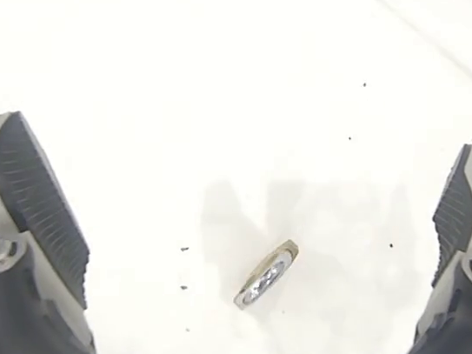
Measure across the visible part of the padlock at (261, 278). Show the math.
True size: about 5.0 cm
Endpoints: (236, 304), (296, 244)
Size in pixels = sqrt((296 - 236)^2 + (304 - 244)^2) = 85 px
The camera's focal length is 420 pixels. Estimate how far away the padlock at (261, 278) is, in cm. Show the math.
Distance from the camera = focal length * true size / size in pixels = 420 * 5.0 / 85 = 24.7 cm
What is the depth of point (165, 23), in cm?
29.4
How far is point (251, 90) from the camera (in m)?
0.280
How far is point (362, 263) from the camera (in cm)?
25.4
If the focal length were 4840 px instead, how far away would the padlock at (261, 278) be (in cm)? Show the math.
Distance from the camera = focal length * true size / size in pixels = 4840 * 5.0 / 85 = 284.7 cm
